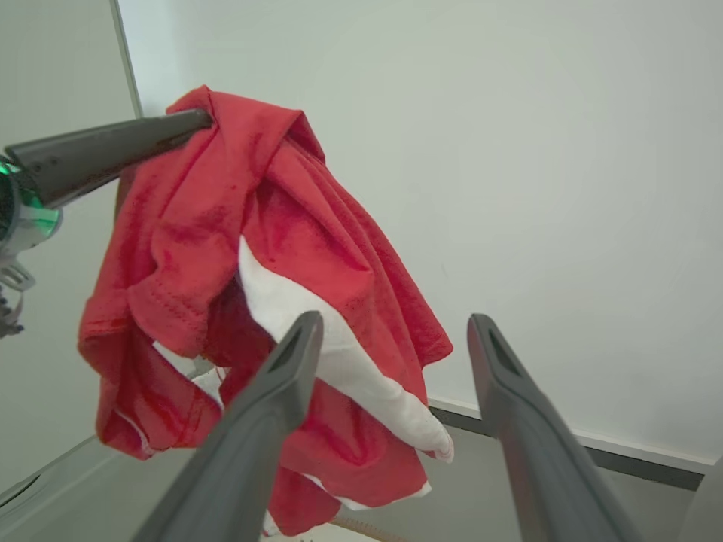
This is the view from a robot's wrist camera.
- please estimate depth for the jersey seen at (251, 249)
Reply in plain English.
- About 16.4 cm from the camera.
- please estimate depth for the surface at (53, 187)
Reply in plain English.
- Depth: 16.0 cm.
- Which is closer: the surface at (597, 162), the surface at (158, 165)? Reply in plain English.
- The surface at (158, 165) is nearer.
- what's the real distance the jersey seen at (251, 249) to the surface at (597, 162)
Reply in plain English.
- Around 53.1 cm, point to point.
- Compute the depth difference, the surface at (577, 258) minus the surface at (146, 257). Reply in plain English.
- 37.8 cm behind.
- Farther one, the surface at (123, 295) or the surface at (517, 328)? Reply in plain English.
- The surface at (517, 328) is deeper.
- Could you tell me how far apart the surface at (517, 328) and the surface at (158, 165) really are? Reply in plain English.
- About 61.1 cm, straight-line.
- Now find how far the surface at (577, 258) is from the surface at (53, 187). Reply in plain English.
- approx 60.7 cm
